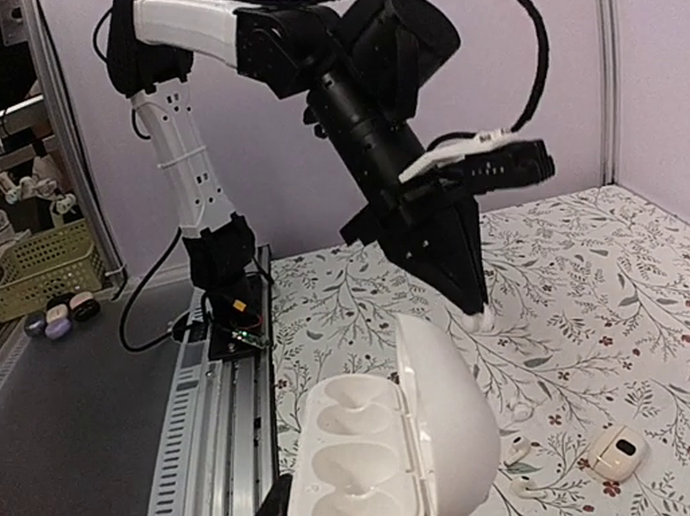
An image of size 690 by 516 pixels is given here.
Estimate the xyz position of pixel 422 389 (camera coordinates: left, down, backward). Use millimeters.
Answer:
(-15, 25, -85)

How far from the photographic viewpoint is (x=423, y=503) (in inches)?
2.71

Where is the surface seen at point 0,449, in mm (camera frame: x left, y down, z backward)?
(457, 253, -450)

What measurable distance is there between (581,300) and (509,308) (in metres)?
0.098

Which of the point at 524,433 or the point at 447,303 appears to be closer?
the point at 524,433

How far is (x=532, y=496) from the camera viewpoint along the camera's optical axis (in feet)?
1.058

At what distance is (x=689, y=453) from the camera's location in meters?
0.305

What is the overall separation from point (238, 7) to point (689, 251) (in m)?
0.688

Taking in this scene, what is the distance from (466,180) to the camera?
266 mm

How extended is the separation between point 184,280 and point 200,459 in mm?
419

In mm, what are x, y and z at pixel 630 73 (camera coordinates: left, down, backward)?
(-546, -356, -711)

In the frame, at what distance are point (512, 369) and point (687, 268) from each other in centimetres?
34.0

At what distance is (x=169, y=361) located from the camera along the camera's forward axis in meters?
0.578

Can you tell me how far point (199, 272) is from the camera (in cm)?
56.9

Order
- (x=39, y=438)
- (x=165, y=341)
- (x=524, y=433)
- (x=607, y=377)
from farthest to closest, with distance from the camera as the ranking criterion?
(x=165, y=341)
(x=39, y=438)
(x=607, y=377)
(x=524, y=433)

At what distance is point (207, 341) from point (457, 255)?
1.371 ft

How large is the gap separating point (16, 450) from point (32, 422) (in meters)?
0.052

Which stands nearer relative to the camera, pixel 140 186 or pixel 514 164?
pixel 514 164

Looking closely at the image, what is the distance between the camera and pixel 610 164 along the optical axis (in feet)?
2.804

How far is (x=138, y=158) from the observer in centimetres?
72.5

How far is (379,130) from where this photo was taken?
0.308 m

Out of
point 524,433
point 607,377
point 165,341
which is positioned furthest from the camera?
point 165,341

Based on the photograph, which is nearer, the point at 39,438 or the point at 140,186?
the point at 39,438
